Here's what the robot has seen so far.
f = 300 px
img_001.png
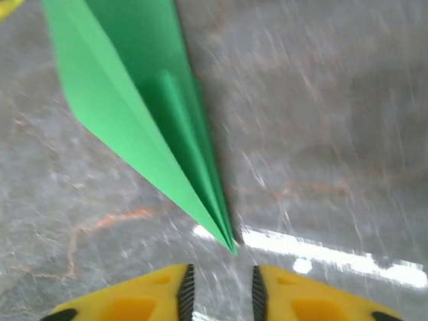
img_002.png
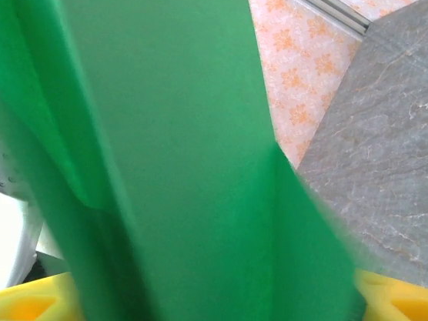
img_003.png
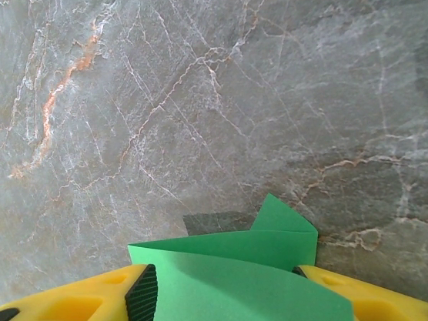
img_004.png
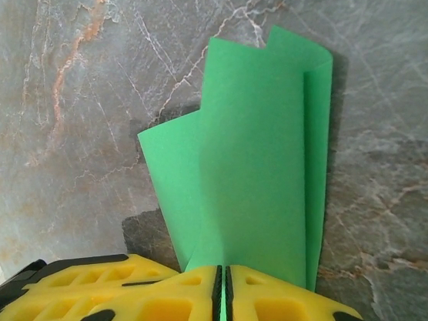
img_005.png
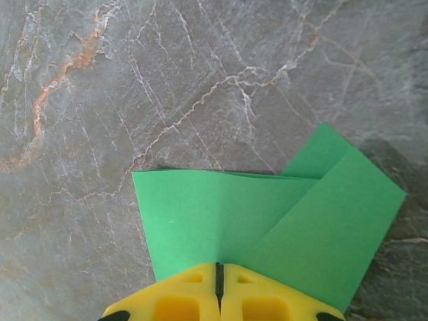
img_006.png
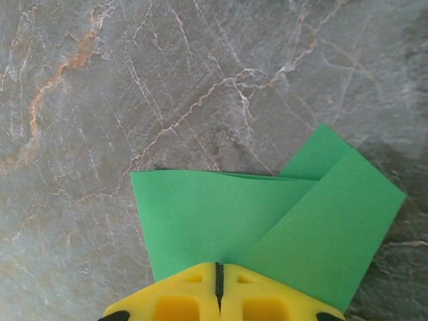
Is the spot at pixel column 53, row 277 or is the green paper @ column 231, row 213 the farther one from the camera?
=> That's the spot at pixel column 53, row 277.
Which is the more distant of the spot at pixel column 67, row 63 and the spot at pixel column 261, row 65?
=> Farther: the spot at pixel column 67, row 63
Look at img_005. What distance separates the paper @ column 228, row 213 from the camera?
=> 8.4 cm or so.
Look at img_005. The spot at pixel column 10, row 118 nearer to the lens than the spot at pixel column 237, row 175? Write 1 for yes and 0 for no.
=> 0
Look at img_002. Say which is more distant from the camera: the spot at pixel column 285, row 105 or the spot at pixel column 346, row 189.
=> It would be the spot at pixel column 285, row 105.
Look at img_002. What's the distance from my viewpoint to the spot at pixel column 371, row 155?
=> The depth is 48.3 cm.
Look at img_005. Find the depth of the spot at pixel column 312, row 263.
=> It's roughly 7.0 cm from the lens.
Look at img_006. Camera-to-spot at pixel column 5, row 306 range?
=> Roughly 31.7 cm from the viewpoint.
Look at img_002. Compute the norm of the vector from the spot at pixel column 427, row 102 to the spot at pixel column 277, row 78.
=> Roughly 38.4 cm in a straight line.
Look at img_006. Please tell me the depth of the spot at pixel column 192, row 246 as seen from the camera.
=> The spot at pixel column 192, row 246 sits about 9.4 cm away.
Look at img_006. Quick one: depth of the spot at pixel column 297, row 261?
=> That's 6.9 cm.
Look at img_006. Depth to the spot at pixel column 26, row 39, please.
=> That's 13.7 cm.
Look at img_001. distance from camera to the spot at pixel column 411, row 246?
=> Estimated at 11.8 cm.
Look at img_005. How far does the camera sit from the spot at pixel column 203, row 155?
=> 8.8 cm or so.
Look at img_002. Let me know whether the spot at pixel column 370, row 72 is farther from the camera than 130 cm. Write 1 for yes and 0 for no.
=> 0
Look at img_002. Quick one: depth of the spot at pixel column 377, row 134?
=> Looks like 49.1 cm.
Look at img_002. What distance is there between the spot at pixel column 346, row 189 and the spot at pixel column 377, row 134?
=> 10.5 cm or so.
